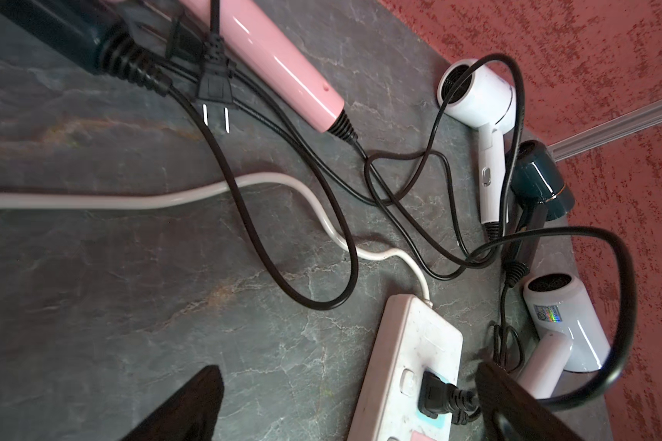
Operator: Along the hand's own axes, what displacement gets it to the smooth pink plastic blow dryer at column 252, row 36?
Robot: 0.064 m to the left, 0.118 m up, 0.146 m forward
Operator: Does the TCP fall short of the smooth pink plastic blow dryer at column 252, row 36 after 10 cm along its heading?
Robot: Yes
